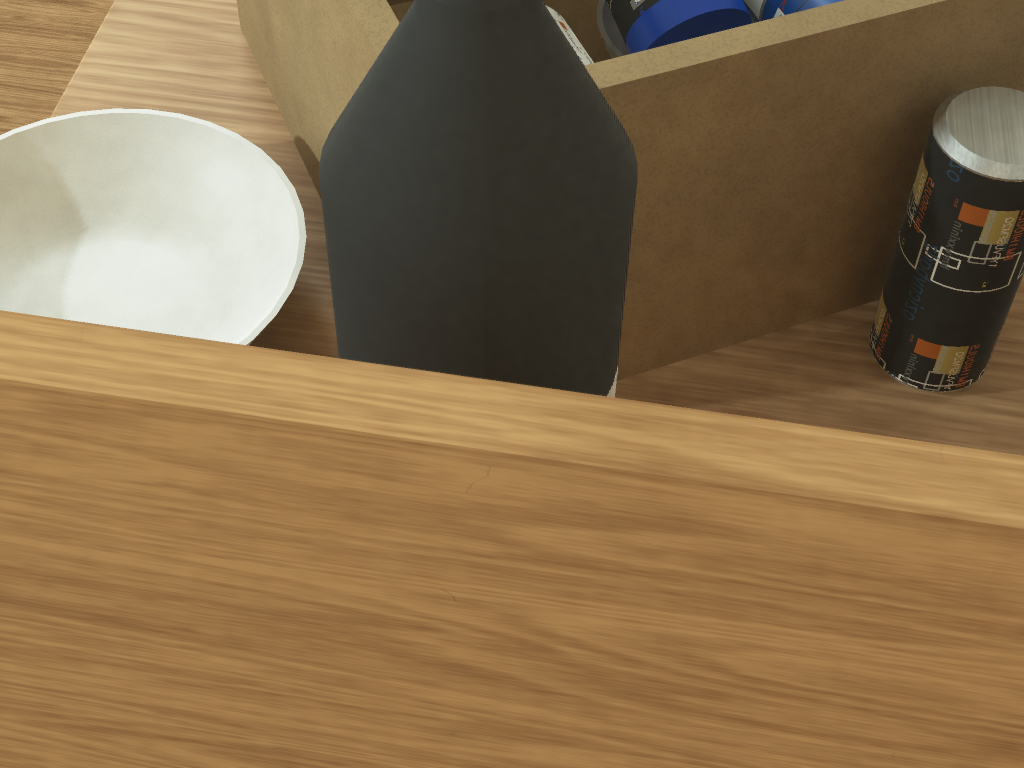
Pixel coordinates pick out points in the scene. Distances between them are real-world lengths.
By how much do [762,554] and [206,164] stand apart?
1.464ft

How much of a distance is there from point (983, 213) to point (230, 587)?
336 mm

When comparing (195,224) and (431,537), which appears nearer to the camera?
(431,537)

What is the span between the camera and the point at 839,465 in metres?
0.339

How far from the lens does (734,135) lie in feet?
1.929

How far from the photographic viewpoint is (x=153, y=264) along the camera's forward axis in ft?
2.339

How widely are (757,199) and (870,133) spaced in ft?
0.171

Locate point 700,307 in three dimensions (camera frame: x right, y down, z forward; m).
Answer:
(0.081, -0.033, 0.662)

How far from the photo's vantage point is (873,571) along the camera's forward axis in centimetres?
35.1

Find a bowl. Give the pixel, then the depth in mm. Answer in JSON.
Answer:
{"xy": [146, 225], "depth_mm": 728}

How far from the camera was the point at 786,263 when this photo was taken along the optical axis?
66.2 centimetres

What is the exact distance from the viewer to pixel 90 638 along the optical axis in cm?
44.3

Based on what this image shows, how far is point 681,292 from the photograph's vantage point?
64.8 centimetres

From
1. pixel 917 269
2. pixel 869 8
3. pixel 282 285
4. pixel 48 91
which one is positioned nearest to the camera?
pixel 869 8

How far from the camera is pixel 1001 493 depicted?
335 millimetres

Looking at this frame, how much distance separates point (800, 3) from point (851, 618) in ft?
1.388

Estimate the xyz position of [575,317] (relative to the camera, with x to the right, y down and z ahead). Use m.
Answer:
(0.017, -0.018, 0.421)
